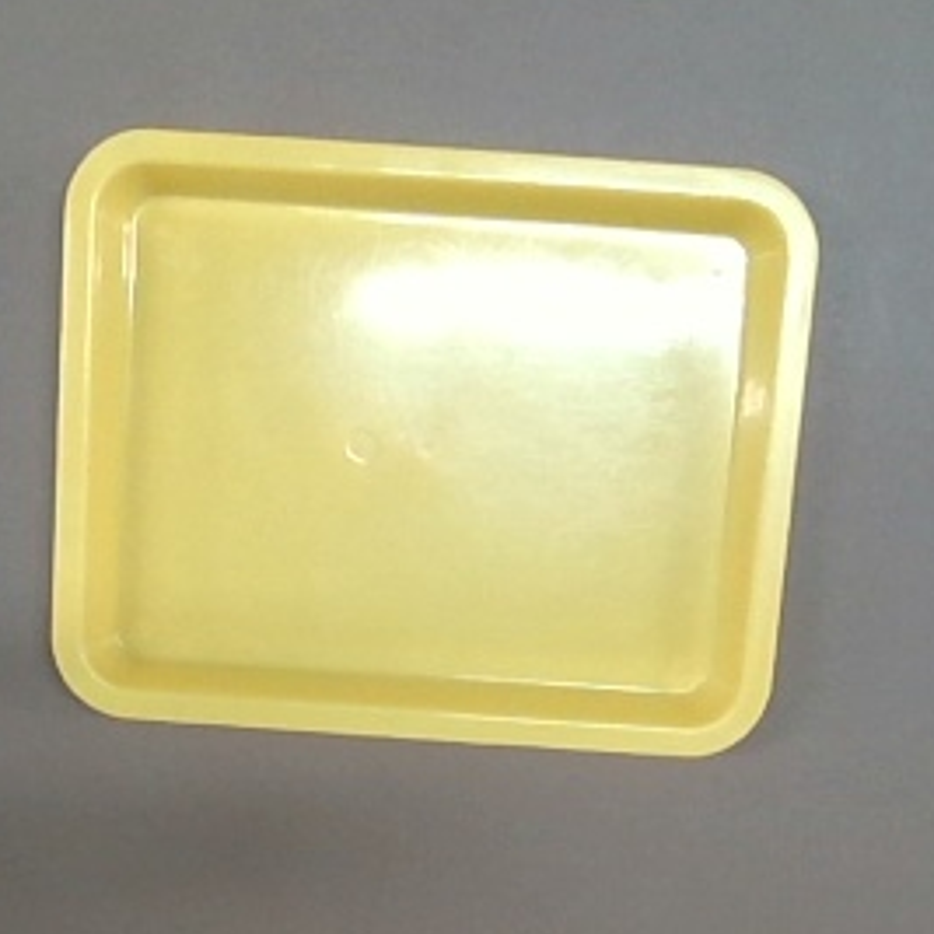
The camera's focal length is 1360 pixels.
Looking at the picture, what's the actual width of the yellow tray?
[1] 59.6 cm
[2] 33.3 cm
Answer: 2
